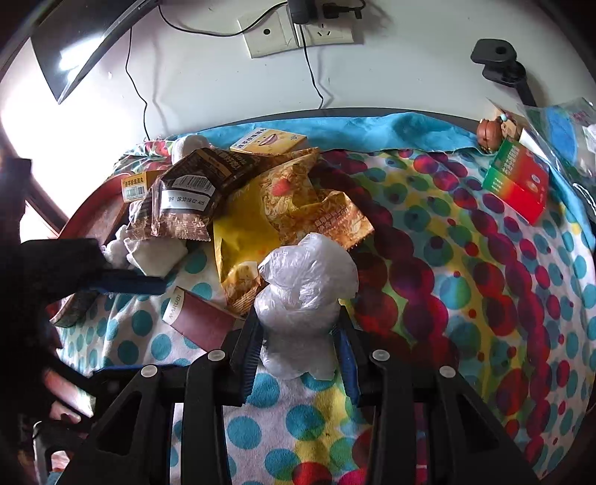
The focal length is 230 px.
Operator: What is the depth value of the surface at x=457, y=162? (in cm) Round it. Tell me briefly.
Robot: From where the picture was taken, the surface at x=457, y=162 is about 20 centimetres away.
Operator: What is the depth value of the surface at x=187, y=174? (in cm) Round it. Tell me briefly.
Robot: From where the picture was taken, the surface at x=187, y=174 is about 17 centimetres away.
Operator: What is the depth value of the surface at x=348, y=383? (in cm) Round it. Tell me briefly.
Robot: From where the picture was taken, the surface at x=348, y=383 is about 7 centimetres away.
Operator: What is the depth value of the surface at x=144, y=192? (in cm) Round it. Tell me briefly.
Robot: From where the picture was taken, the surface at x=144, y=192 is about 20 centimetres away.
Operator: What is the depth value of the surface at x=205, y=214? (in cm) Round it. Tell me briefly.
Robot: From where the picture was taken, the surface at x=205, y=214 is about 15 centimetres away.
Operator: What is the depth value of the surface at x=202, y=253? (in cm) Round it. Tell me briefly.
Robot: From where the picture was taken, the surface at x=202, y=253 is about 20 centimetres away.
